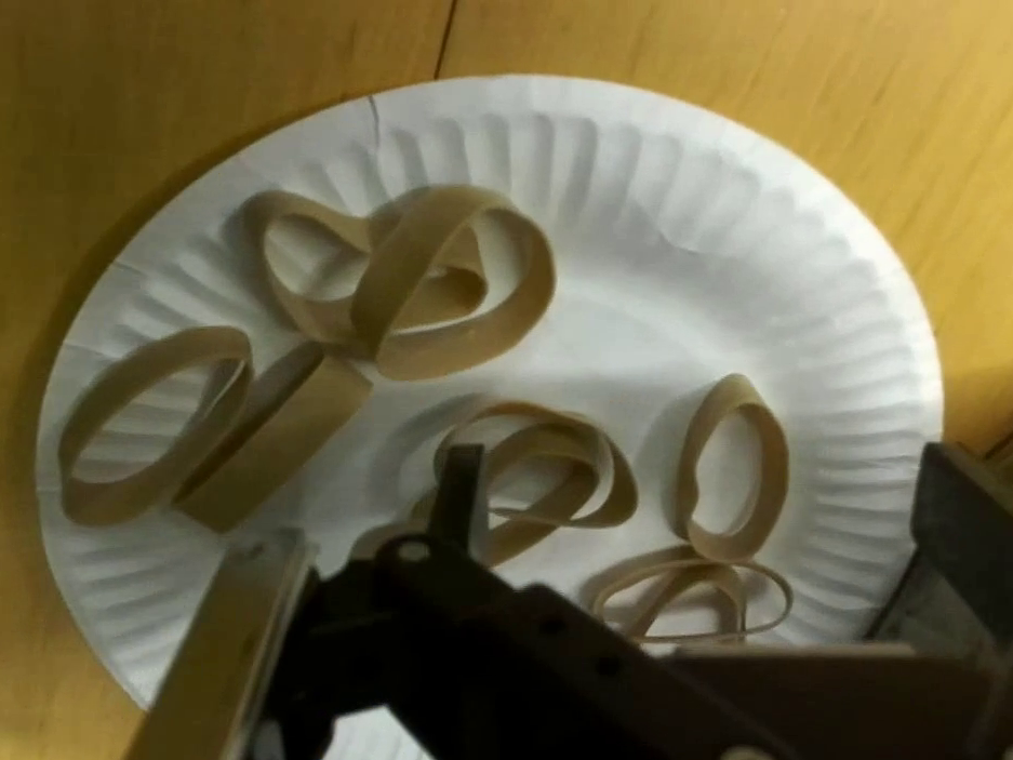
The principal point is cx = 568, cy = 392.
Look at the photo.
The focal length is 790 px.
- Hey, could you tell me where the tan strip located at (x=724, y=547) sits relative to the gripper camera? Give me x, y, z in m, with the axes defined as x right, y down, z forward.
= (0.046, 0.045, 0.225)
